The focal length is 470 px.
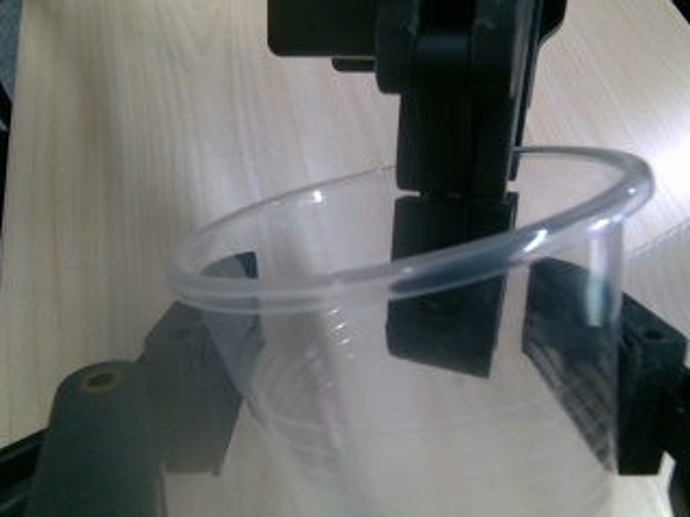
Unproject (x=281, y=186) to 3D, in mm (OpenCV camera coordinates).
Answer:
(-27, -31, 199)

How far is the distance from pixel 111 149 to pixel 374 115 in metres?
0.13

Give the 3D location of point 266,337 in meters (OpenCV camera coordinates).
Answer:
(-0.012, 0.012, 0.073)

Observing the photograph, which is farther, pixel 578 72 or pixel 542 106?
pixel 578 72

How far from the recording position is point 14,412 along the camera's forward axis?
0.432ft

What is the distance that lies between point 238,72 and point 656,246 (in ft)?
0.64

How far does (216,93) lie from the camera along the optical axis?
0.21 m

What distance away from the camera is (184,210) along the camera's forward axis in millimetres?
179

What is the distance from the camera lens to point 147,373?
7.6 centimetres

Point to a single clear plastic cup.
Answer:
[350,324]

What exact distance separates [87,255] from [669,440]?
0.17 metres

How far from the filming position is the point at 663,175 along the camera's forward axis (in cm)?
32.3

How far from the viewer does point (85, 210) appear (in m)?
0.17

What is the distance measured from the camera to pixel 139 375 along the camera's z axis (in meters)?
0.07

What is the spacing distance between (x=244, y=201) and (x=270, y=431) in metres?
0.12

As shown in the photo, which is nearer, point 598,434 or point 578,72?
point 598,434

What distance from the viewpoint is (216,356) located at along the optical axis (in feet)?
0.27

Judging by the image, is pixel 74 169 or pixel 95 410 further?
pixel 74 169
